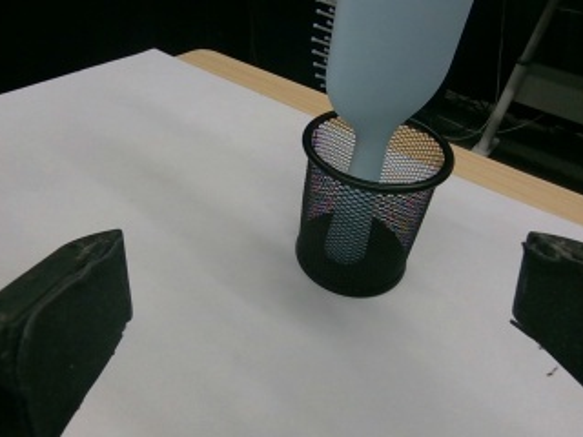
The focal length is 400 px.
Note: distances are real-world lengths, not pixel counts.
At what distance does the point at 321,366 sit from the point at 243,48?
1420mm

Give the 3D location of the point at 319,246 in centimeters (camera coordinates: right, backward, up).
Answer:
(1.8, -25.8, -1.8)

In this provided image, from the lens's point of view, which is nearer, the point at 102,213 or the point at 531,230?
the point at 102,213

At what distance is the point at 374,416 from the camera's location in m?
0.215

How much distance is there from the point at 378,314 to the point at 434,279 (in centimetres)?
5.7

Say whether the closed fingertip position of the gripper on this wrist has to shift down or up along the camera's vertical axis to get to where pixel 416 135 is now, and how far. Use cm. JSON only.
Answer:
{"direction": "up", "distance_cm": 6.0}

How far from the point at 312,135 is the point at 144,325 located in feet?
0.511

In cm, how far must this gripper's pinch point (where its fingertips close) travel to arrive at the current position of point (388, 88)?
11.0

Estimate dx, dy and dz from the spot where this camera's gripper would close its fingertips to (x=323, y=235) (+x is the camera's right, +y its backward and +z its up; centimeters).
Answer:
(1.3, -13.7, -0.4)

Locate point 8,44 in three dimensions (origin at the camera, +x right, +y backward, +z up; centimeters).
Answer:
(-54.7, -75.0, 33.6)

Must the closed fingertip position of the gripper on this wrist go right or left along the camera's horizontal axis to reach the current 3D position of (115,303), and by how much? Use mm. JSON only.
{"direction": "left", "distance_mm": 41}

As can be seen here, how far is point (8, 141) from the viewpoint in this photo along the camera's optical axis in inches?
14.54

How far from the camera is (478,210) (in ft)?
1.159

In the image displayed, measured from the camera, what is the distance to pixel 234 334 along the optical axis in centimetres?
24.4

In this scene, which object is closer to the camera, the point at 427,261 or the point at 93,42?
the point at 427,261

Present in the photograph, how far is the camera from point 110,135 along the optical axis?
1.285ft

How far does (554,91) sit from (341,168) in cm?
147.0

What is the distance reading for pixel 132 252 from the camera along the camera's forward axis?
28.5 centimetres

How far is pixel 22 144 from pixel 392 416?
1.273 feet

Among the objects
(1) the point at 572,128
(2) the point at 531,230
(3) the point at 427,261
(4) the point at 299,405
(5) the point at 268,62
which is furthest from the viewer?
(1) the point at 572,128

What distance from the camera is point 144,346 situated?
0.762ft

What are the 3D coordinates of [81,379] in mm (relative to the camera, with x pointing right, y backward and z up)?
(-35, -65, -27)

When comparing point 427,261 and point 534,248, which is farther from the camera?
point 427,261

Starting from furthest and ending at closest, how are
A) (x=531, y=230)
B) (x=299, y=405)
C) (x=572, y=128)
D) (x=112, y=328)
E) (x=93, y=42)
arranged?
1. (x=572, y=128)
2. (x=93, y=42)
3. (x=531, y=230)
4. (x=299, y=405)
5. (x=112, y=328)

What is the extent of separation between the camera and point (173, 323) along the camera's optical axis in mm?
245

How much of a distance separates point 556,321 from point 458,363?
7.32 inches

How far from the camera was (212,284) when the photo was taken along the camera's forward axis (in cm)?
26.9
